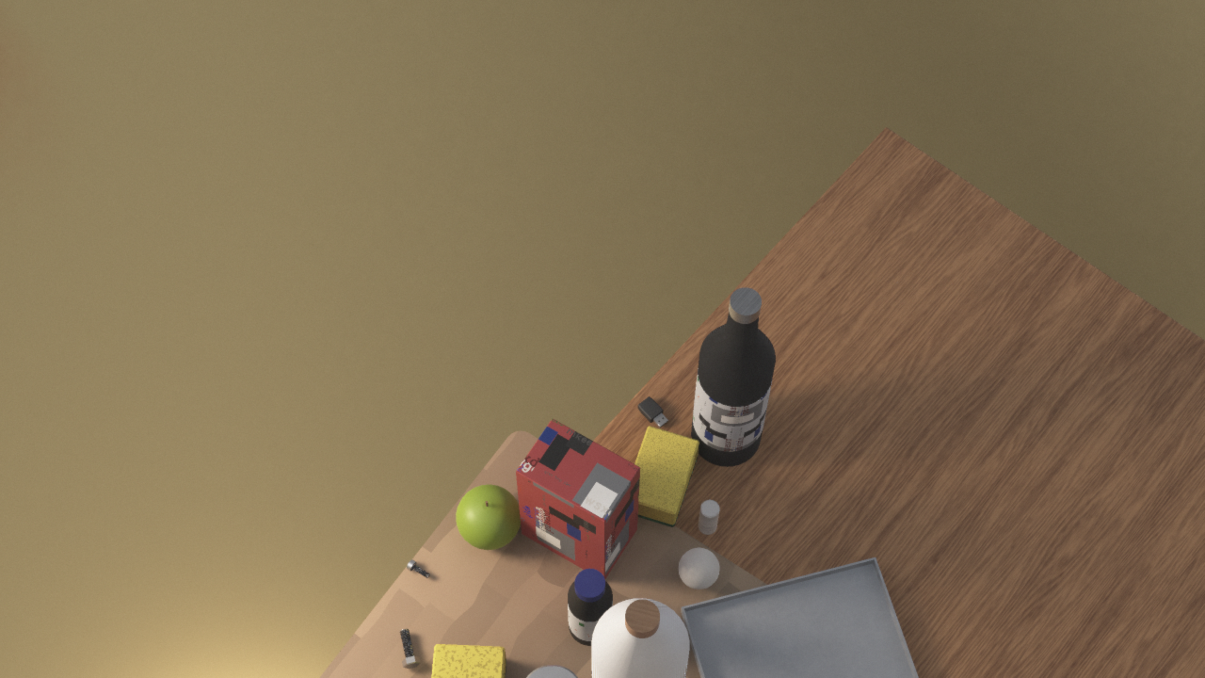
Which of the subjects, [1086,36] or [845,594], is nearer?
[845,594]

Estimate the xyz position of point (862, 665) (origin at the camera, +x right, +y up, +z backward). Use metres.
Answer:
(0.265, -0.332, -1.897)

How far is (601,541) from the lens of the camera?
1846mm

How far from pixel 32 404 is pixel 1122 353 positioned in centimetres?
156.0

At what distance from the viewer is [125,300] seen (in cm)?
280.5

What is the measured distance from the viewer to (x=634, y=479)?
5.992 feet

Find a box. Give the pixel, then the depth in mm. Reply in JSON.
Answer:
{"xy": [578, 498], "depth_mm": 1805}

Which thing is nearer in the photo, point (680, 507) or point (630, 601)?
point (630, 601)

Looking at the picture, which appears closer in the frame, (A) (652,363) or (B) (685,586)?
(B) (685,586)

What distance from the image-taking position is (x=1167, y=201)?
2.891m

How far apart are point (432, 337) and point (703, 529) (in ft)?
3.020

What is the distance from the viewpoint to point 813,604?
192.7cm

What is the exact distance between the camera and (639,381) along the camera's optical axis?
2.745 m

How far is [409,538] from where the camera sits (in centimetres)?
263.0

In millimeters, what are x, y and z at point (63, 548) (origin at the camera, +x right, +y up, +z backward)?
(-759, -295, -2621)

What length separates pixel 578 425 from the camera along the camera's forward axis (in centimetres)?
271.2

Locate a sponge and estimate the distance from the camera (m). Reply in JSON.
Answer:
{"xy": [665, 474], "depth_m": 1.955}

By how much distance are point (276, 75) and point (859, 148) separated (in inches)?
37.00

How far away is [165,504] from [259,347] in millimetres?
276
